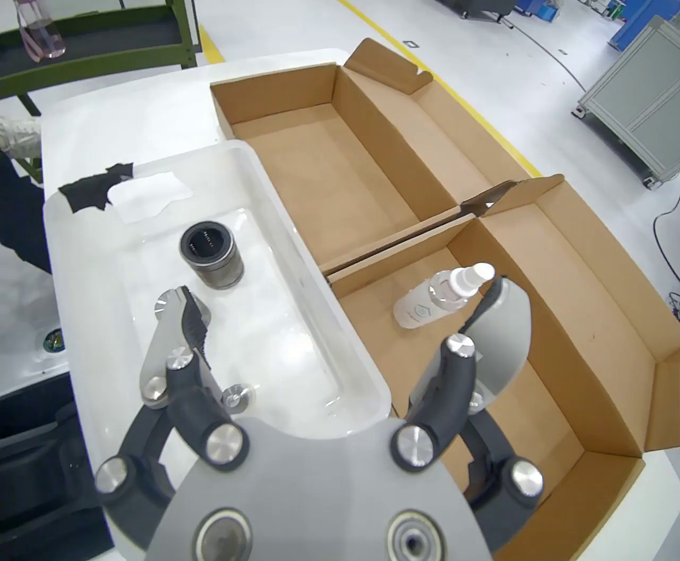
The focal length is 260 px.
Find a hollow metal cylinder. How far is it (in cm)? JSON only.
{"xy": [211, 240], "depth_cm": 26.3}
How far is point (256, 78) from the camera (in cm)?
36.2
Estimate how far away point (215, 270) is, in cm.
24.8
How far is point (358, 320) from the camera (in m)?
0.30
